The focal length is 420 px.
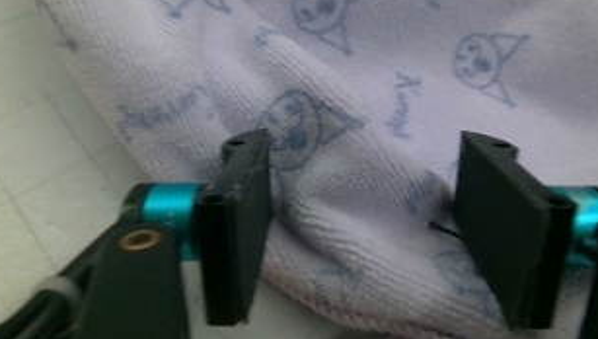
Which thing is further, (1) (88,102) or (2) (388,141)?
(1) (88,102)

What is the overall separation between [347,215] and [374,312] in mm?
21

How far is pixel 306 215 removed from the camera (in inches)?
3.60

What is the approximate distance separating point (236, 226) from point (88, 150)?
6.4 centimetres

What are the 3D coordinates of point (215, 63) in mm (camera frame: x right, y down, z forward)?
(-19, -25, 97)

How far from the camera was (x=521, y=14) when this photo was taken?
14.1 cm

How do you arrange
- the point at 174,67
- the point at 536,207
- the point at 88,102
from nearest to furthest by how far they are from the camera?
the point at 536,207, the point at 174,67, the point at 88,102

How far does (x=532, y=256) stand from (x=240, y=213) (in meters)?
0.050

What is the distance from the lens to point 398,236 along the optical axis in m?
0.095

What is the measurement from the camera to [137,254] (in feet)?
0.218

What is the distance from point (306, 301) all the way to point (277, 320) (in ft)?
0.055

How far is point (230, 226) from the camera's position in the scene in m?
0.072

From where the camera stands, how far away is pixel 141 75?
0.088 meters

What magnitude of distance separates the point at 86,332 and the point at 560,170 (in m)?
0.116

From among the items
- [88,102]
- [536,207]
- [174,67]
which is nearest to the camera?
[536,207]

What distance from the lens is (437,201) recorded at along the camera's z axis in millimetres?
99

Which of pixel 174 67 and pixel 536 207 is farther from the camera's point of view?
pixel 174 67

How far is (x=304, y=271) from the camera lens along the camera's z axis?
88mm

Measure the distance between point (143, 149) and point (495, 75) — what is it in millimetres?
114

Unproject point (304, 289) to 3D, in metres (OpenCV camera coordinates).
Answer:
(0.001, 0.024, 0.087)

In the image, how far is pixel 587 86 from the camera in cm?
13.3

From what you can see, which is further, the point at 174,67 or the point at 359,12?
the point at 359,12

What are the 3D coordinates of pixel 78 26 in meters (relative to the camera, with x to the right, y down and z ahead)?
(-0.045, -0.030, 0.088)
